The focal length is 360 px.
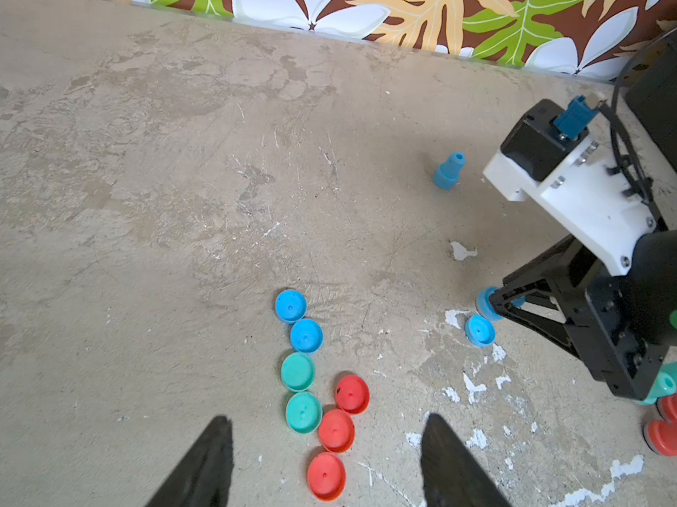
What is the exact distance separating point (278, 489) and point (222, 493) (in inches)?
7.39

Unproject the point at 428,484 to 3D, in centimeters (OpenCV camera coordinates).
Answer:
(2.2, 5.3, 9.5)

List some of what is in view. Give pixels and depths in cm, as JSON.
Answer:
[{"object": "blue cap", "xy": [480, 328], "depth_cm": 34.4}]

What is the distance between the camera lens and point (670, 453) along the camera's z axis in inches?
12.84

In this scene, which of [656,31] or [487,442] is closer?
[487,442]

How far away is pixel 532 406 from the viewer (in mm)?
324

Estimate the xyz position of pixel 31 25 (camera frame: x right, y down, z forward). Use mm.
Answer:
(-336, -234, 377)

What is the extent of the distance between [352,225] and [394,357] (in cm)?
12.4

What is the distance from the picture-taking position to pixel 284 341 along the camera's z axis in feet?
0.969

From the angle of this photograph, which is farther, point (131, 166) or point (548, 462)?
point (131, 166)

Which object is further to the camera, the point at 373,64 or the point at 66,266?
the point at 373,64

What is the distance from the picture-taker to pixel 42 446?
228mm

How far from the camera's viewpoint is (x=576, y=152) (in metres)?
0.192

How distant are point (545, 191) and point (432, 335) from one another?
0.537 feet

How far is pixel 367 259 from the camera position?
0.350 m

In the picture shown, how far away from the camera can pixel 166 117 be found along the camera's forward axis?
36.7cm

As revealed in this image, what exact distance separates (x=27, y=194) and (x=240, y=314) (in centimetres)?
20.1

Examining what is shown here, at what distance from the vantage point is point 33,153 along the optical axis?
312 millimetres
